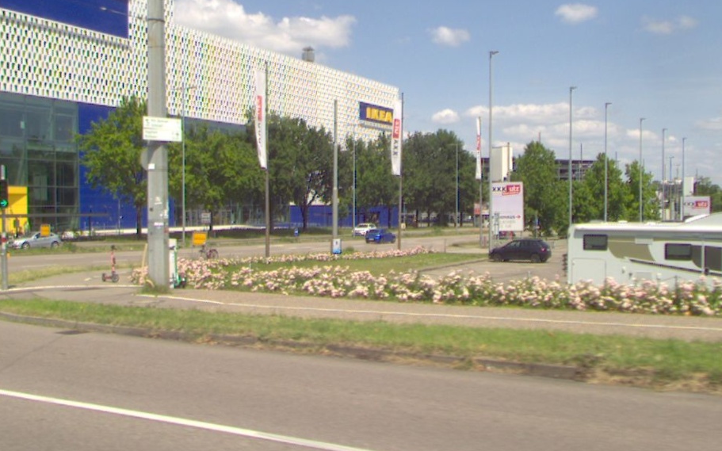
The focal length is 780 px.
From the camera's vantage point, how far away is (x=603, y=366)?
7.96m

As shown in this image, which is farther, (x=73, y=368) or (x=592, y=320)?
(x=592, y=320)

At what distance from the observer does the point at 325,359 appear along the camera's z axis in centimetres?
920

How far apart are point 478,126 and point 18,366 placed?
208 ft

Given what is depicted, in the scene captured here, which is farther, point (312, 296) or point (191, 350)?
point (312, 296)

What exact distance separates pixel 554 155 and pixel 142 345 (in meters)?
73.1

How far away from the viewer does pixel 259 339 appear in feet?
33.4

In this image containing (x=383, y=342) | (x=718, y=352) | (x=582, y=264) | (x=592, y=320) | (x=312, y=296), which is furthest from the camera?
(x=582, y=264)

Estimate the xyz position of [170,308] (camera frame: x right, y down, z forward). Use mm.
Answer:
(-3282, 1377, 13256)

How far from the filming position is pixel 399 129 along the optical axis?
5585cm

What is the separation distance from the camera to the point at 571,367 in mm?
8071

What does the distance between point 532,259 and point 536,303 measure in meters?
36.6

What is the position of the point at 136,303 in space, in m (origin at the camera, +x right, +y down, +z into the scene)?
(-4.39, 1.47, 15.05)

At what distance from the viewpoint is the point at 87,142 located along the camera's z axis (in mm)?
77755

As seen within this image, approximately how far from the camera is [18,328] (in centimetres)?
1232

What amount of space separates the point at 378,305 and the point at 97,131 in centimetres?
7005

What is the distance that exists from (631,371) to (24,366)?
6.49m

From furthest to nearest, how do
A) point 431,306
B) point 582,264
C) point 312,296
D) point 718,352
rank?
point 582,264 > point 312,296 > point 431,306 > point 718,352

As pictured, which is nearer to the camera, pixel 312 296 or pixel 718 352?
pixel 718 352

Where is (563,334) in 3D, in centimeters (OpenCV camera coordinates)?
(243, 126, 950)

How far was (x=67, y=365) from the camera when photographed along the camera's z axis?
858 cm

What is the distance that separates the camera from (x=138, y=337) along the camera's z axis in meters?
11.3

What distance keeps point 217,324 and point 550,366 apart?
492 centimetres
